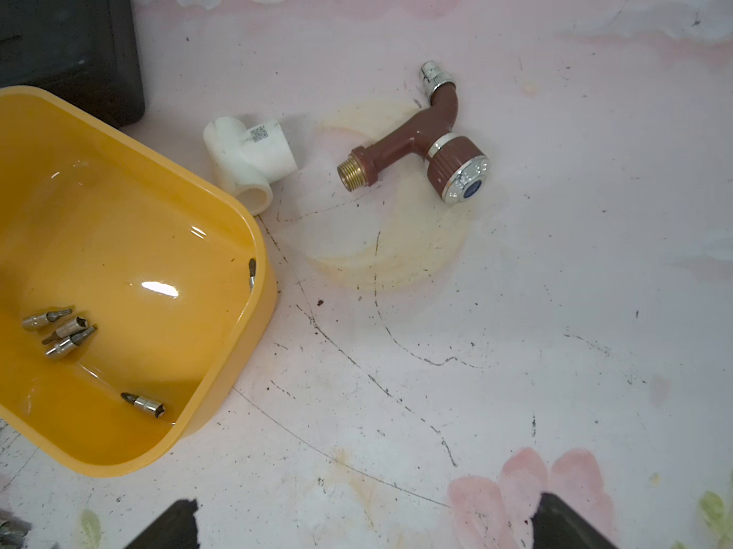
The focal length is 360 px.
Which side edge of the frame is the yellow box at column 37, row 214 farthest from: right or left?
right
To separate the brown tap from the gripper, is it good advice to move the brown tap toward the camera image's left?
no
